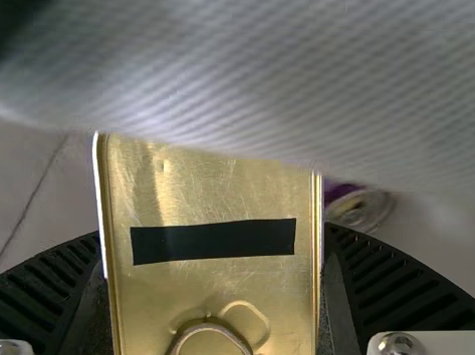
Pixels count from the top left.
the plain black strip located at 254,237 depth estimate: 10.1 cm
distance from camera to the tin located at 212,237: 9.9 cm
